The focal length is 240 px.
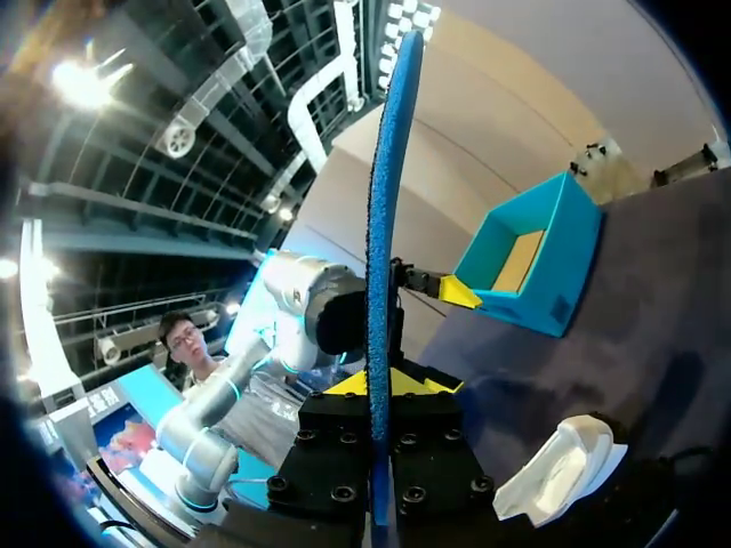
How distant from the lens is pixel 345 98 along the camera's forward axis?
500.3cm

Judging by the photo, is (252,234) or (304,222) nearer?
(304,222)

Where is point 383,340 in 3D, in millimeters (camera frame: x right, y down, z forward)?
(0, 19, 75)

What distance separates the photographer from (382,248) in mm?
73

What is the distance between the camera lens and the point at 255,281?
1657 mm

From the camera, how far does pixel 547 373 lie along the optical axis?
0.326 m

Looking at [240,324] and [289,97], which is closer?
[240,324]

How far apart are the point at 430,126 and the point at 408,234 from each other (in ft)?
3.446

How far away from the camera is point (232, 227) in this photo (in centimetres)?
574.0

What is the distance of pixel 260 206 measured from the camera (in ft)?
19.496

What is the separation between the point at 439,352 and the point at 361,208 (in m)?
1.288

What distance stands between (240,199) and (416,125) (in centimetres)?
554.3

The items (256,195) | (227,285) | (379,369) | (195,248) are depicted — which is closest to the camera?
(379,369)

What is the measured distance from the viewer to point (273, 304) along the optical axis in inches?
66.69

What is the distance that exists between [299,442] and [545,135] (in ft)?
8.354

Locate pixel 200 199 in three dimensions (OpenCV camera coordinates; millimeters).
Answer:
(-4097, -1849, 4074)

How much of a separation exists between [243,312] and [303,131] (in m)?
4.693

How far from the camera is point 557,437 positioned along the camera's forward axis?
168 millimetres

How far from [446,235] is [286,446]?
5.299 feet

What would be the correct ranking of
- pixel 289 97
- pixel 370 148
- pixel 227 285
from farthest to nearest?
1. pixel 227 285
2. pixel 289 97
3. pixel 370 148

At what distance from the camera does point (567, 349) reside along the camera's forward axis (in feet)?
1.027

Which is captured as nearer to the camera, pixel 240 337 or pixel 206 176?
pixel 240 337

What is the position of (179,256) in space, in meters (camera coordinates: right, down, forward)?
(-4.673, -0.571, 4.105)
